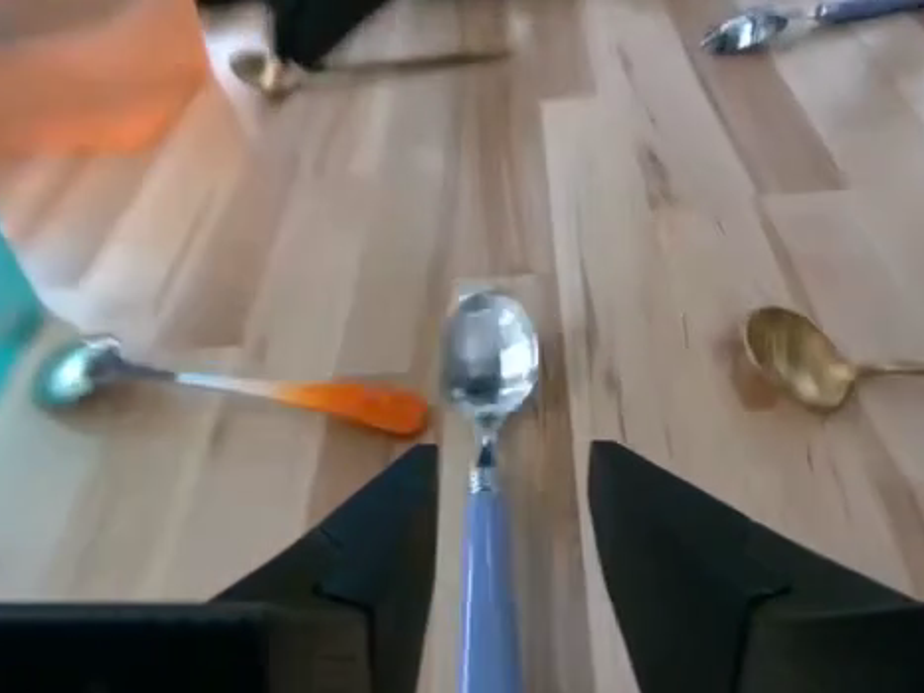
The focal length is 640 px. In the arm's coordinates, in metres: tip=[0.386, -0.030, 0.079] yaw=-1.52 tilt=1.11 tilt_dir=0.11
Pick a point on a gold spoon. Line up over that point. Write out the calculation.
Gold spoon: pixel (790, 349)
Spot straight below the gripper: (541, 653)
Error right in the picture ~ 0.092 m
Error up in the picture ~ 0.090 m
Picture right, in the arm's axes = (cos(yaw), sin(yaw)) = (cos(-1.52), sin(-1.52)) = (0.051, -0.999)
Picture up, in the arm's axes = (-sin(yaw), cos(yaw)) = (0.999, 0.051)
Move = error right * picture right + error up * picture up = 0.092 * (0.051, -0.999) + 0.090 * (0.999, 0.051) = (0.095, -0.087) m
New position = tip + move = (0.386, -0.030) + (0.095, -0.087) = (0.481, -0.117) m
Distance to move = sqrt(0.095**2 + (-0.087)**2) = 0.129 m
Lined up before the move (within 0.02 m)? 0.129 >= 0.02, so no
